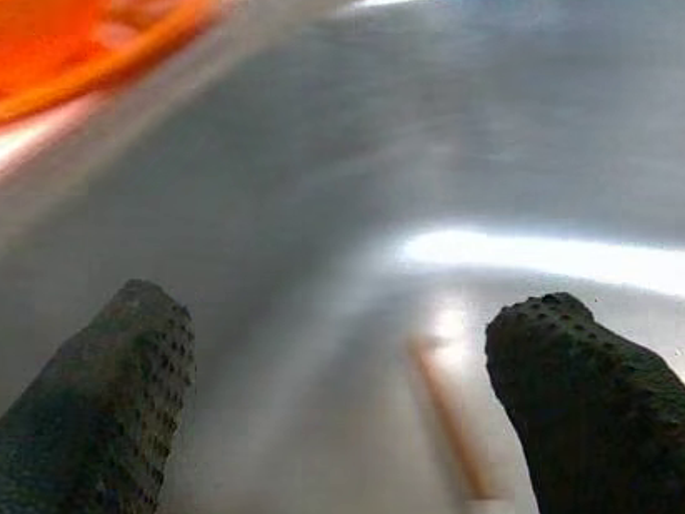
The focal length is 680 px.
What's the depth to pixel column 329, row 109? Tell me briefly. -> Pixel column 329, row 109 sits 35.8 centimeters from the camera.
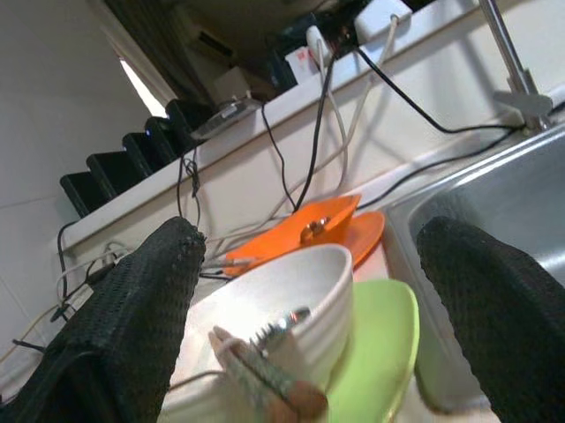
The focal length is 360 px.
What's the depth to pixel column 206, row 133? Tell me briefly. -> Pixel column 206, row 133 sits 60.4 centimeters from the camera.
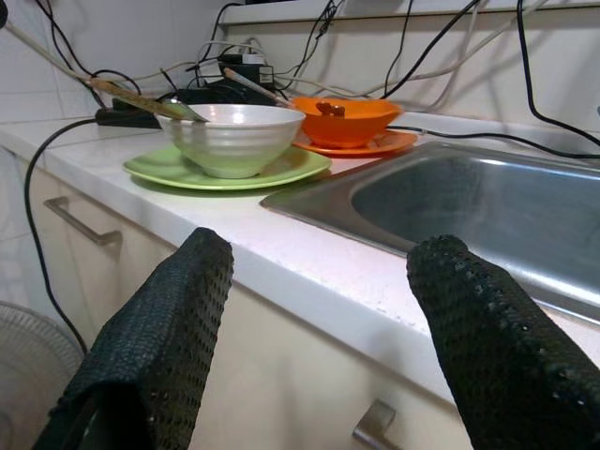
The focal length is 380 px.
What's the depth to pixel column 488, row 93? Tell me briefly. -> Pixel column 488, row 93 sits 63.0 centimeters from the camera.
